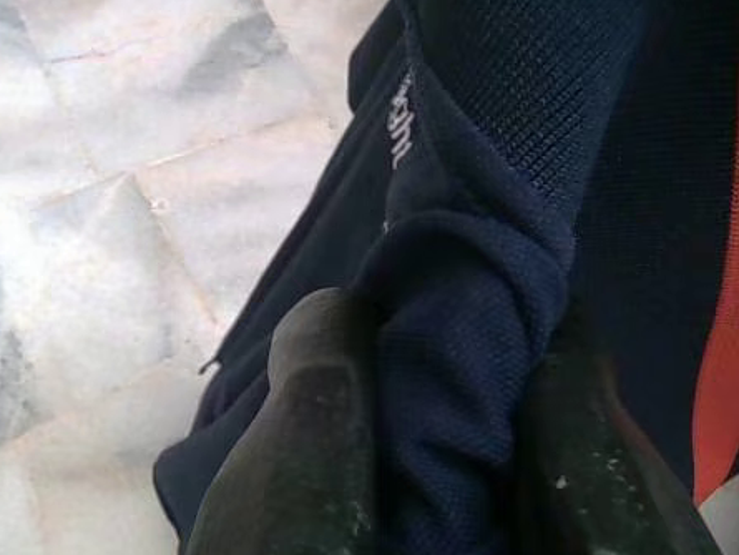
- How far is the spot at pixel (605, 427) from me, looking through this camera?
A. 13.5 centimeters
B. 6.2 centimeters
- B.
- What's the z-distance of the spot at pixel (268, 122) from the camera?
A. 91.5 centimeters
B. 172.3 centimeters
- A.
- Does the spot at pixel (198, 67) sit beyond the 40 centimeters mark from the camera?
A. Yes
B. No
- A.
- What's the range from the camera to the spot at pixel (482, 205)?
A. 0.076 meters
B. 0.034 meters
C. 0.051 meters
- A.
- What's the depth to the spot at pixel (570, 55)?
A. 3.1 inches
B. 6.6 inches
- A.
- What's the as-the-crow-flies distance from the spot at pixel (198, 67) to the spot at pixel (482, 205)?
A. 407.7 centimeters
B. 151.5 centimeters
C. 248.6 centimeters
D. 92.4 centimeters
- D.
